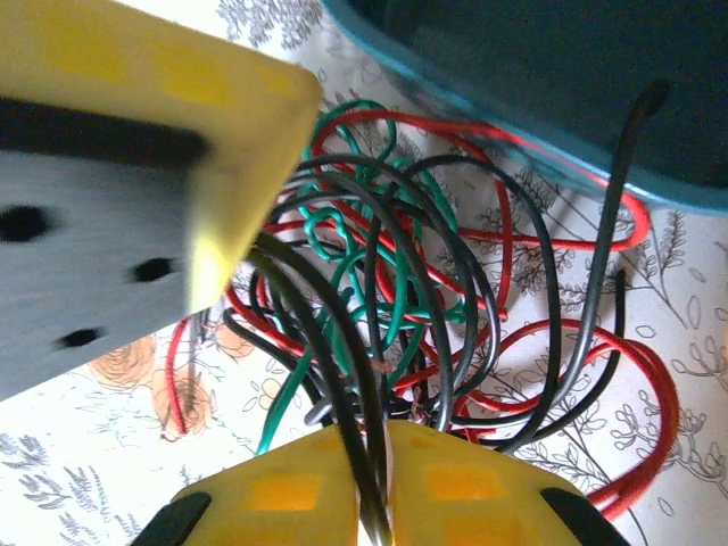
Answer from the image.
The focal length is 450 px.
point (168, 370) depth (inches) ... 7.5
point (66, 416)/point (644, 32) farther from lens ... point (66, 416)
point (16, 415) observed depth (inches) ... 8.2
